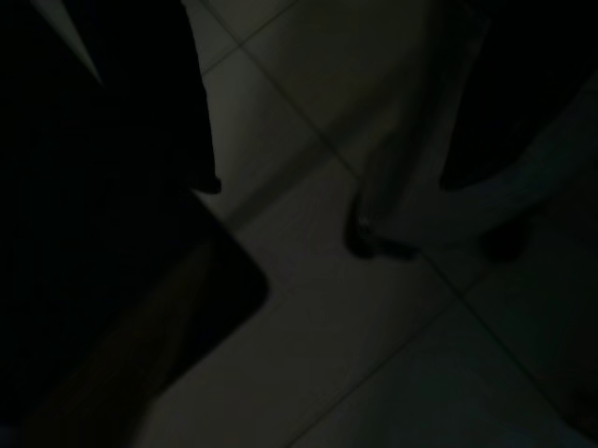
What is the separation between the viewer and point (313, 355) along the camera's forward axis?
0.61 metres

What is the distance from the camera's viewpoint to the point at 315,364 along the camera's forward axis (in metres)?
0.60

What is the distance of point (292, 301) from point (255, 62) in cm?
41.8

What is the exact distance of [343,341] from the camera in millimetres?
605

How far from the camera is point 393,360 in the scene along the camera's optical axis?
0.60 meters

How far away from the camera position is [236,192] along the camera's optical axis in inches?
24.62

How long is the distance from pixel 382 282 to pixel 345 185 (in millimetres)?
171

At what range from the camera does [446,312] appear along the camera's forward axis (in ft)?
1.96

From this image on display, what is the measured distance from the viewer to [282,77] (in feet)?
2.10

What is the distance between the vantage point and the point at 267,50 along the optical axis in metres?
0.65

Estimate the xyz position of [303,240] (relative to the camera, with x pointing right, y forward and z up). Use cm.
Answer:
(0.8, 61.5, -1.2)

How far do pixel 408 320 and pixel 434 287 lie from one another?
0.07 m

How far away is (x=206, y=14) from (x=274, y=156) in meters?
0.29

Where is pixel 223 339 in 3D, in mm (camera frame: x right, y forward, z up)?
(-122, 609, -173)

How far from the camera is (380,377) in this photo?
23.57 inches

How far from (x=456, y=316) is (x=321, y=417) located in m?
0.27

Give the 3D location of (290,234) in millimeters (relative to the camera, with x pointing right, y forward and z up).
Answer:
(-14, 617, -2)

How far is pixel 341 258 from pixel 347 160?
0.16 m
